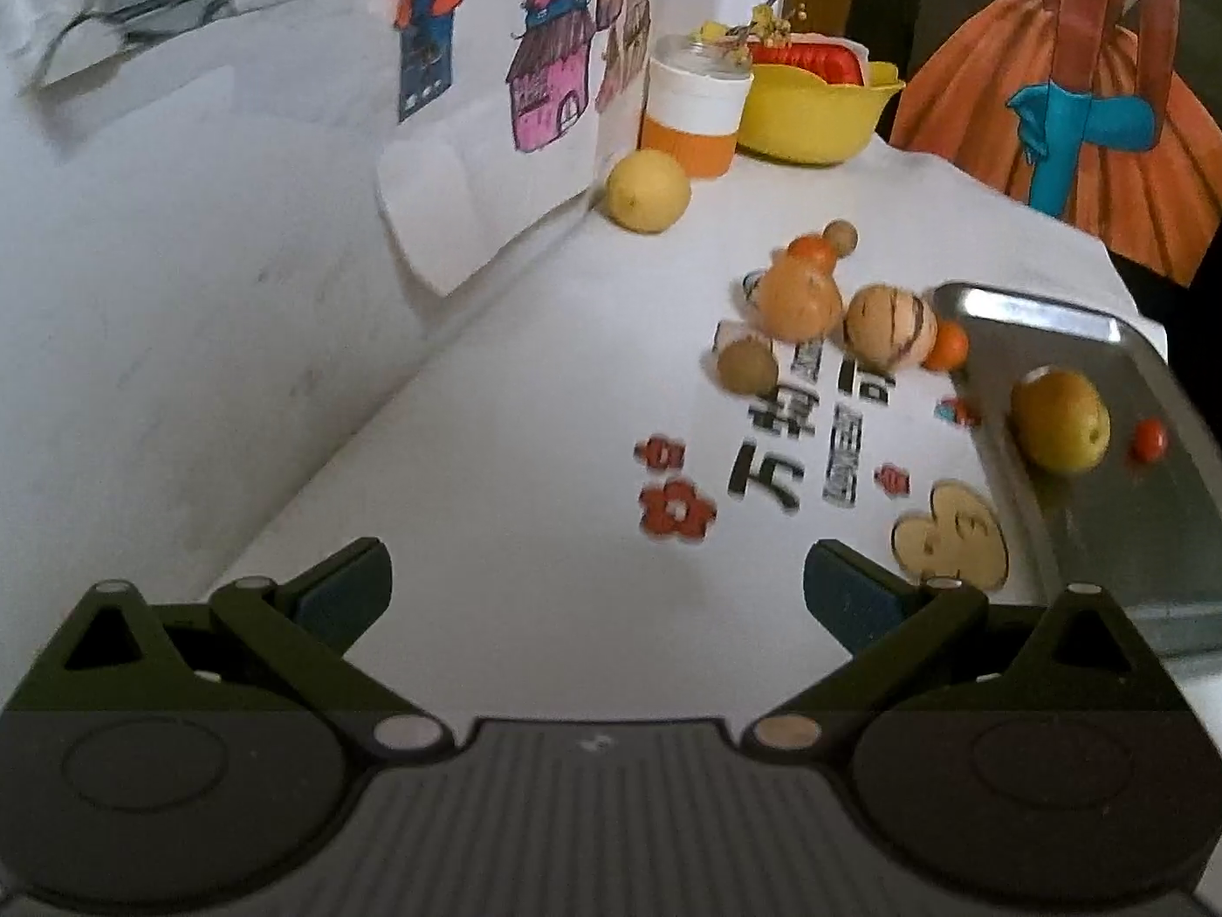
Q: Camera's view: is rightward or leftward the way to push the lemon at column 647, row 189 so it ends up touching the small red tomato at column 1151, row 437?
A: rightward
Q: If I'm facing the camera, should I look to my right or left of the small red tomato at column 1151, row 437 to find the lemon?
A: right
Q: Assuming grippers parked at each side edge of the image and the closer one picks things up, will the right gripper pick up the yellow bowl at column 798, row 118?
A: yes
